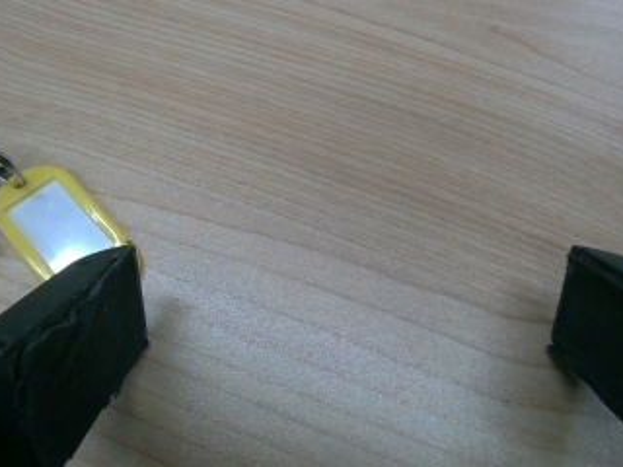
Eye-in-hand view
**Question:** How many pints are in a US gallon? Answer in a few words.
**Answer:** Eight pints.

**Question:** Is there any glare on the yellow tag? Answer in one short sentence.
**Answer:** Yes, there is a bright reflection on its pale window.

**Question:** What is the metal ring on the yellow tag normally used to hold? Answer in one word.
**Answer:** Keys

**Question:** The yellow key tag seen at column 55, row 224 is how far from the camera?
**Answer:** 10.7 cm

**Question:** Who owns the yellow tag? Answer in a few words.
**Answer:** Can't tell from the photo.

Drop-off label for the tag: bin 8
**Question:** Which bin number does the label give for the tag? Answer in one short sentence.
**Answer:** The label gives bin 8.

